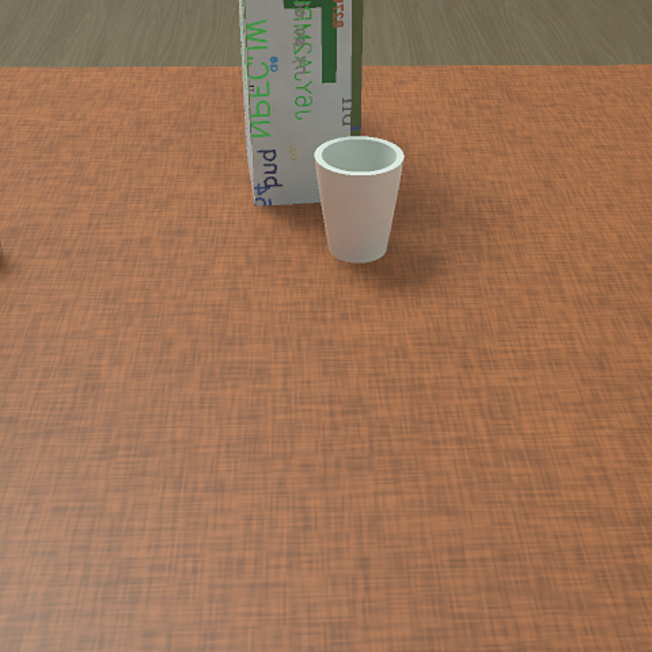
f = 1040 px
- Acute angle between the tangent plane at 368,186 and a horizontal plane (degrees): 84°
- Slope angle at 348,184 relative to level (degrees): 84°
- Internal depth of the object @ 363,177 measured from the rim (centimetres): 4.9 cm
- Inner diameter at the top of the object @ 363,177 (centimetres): 3.8 cm
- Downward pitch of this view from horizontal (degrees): 35°
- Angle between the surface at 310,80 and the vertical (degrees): 0°
